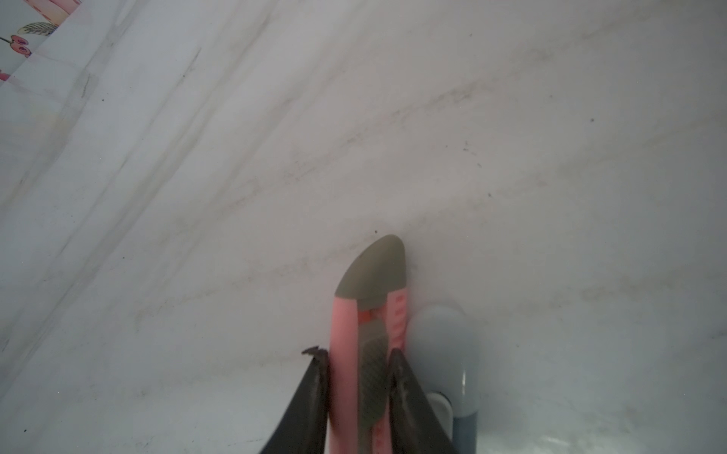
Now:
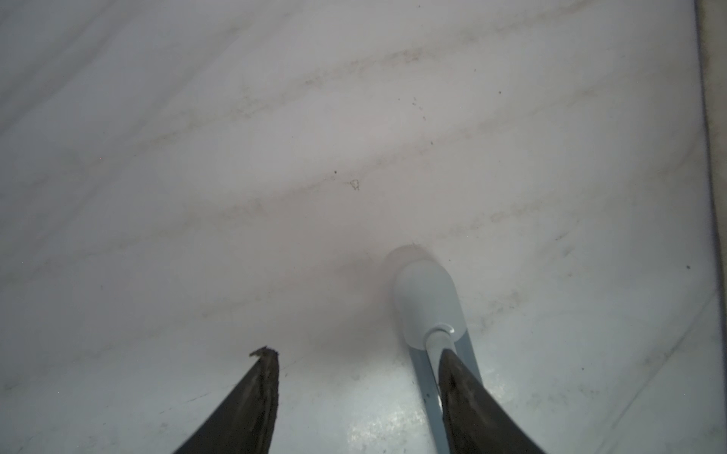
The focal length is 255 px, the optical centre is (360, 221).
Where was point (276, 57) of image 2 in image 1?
[321, 120]
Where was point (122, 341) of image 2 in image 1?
[204, 374]
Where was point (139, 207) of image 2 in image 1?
[219, 262]
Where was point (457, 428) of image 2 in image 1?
on the gripper
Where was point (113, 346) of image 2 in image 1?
[199, 377]
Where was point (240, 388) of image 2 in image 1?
on the gripper
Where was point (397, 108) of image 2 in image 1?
[445, 156]
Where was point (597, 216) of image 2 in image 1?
out of view
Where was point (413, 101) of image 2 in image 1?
[464, 146]
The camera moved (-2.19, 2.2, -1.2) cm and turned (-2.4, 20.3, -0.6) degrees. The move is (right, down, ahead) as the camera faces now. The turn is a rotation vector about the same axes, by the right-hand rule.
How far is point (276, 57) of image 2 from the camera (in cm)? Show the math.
Match in image 1: (321, 120)
Lens distortion: small, but non-square pixels can throw off triangulation
Depth ≈ 12.8 cm
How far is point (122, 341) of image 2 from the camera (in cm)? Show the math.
Match in image 1: (204, 374)
Lens distortion: small, but non-square pixels can throw off triangulation
Depth ≈ 12.0 cm
